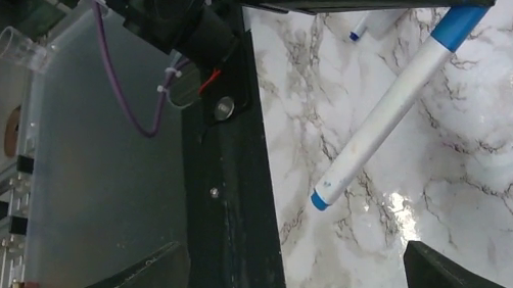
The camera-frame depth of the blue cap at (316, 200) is 197 mm.
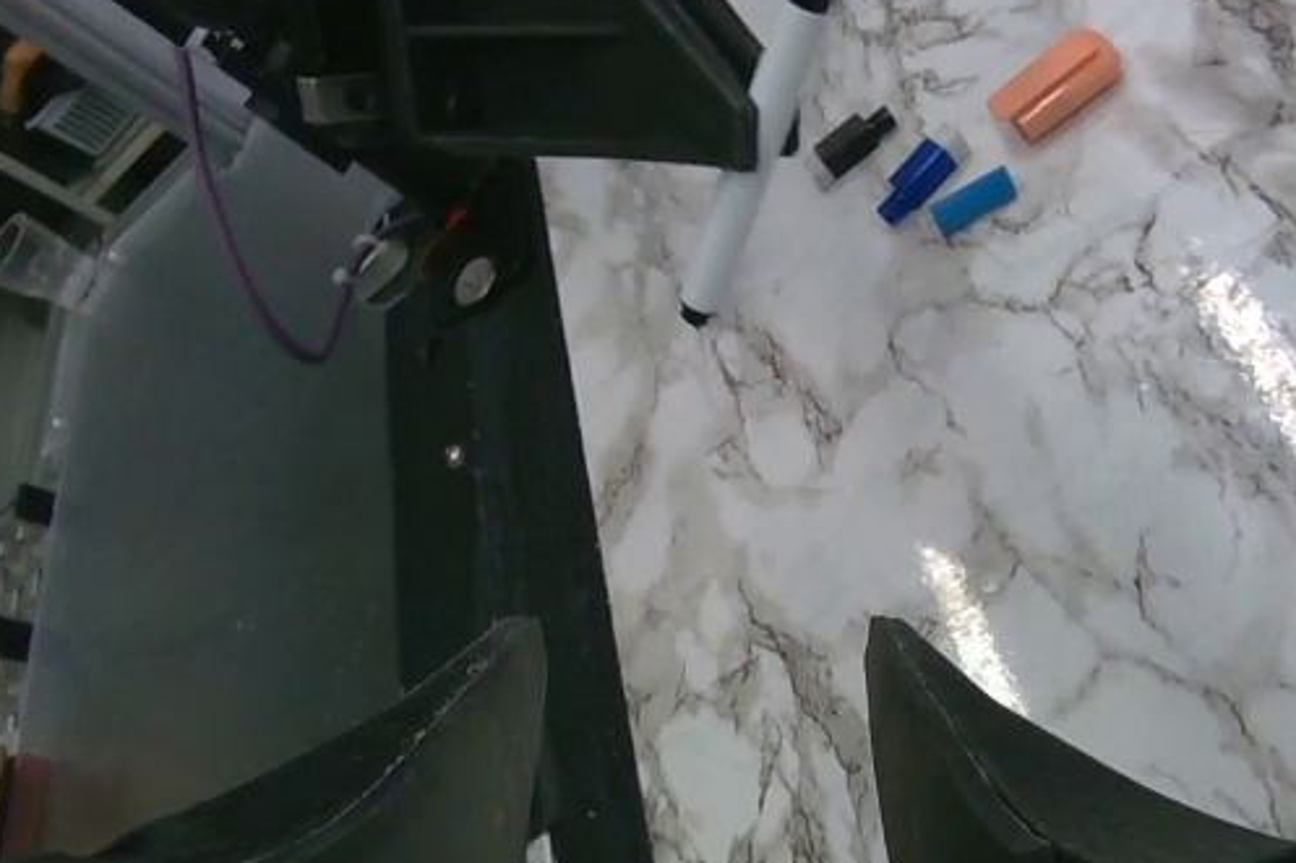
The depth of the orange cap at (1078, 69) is 355 mm.
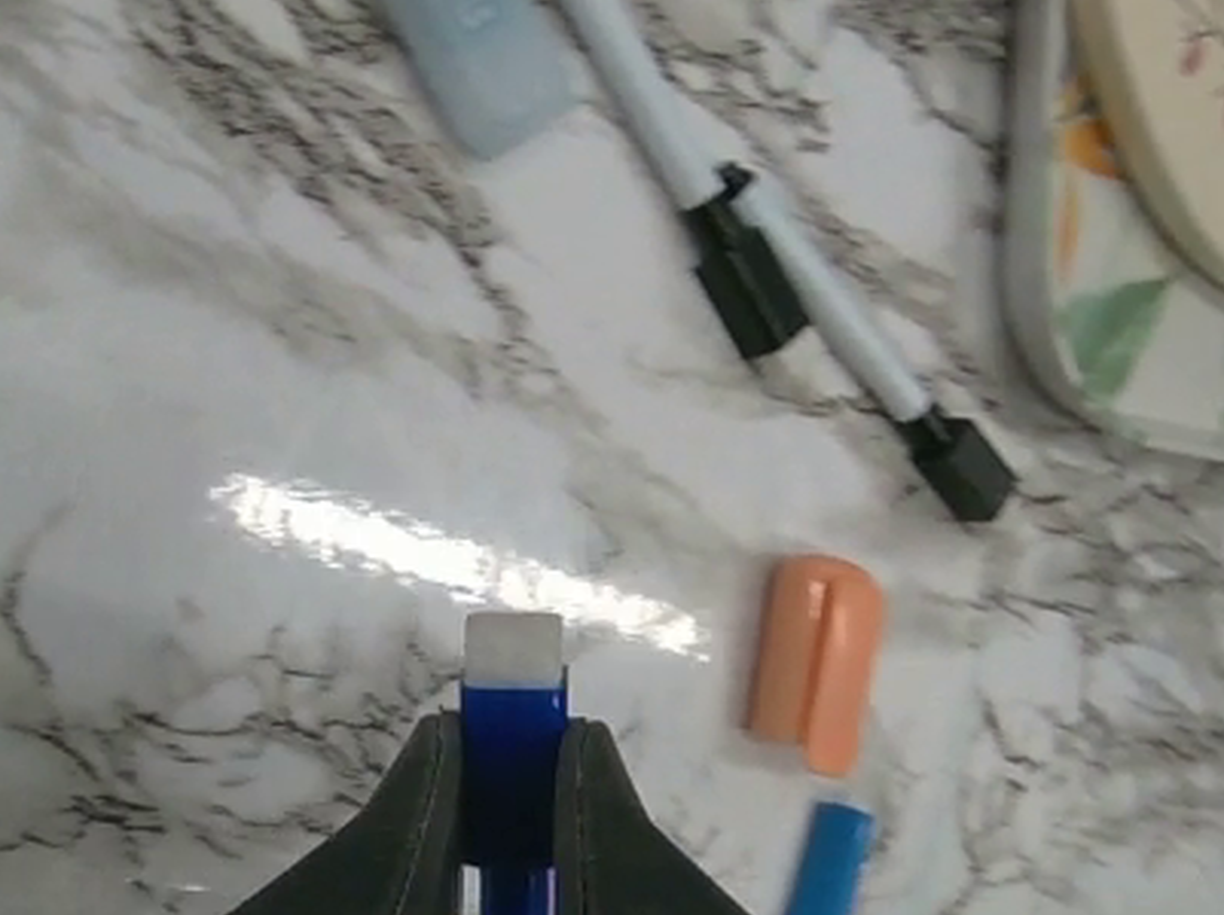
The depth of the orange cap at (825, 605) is 245 mm.
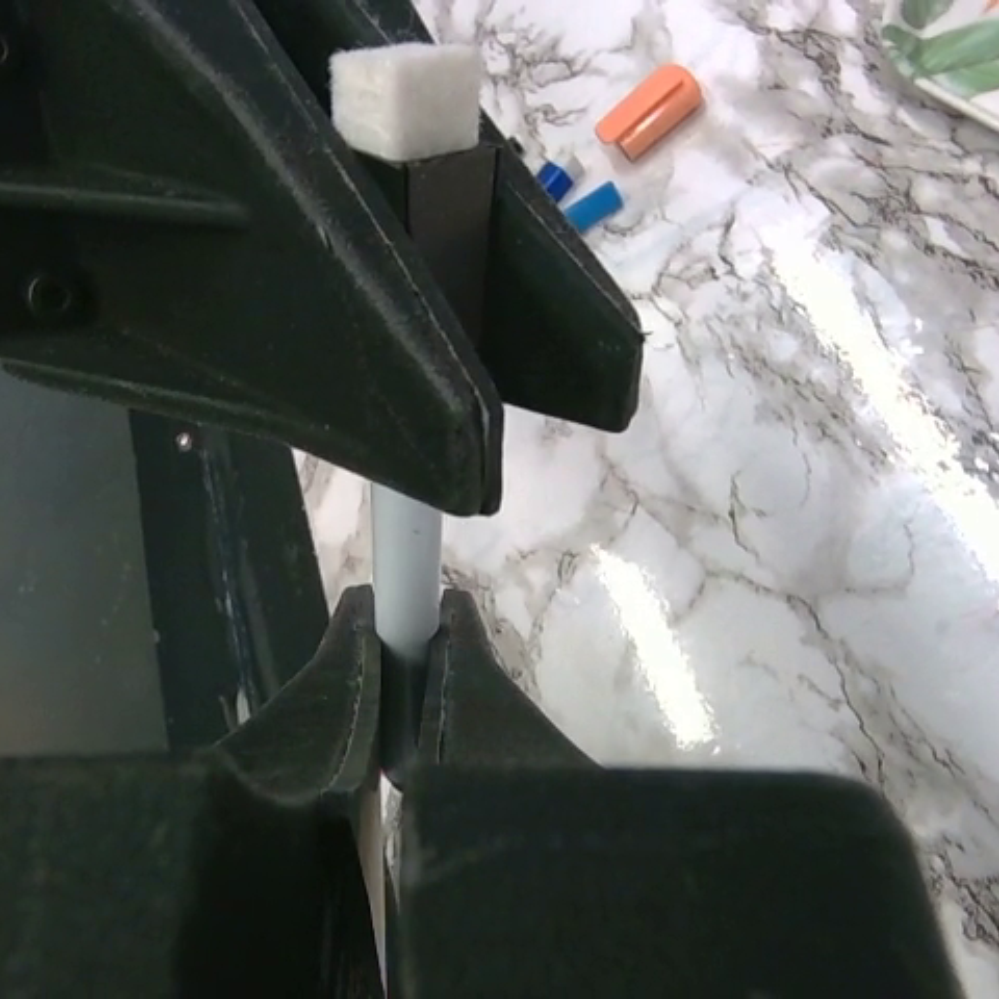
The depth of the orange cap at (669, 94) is 347 mm.
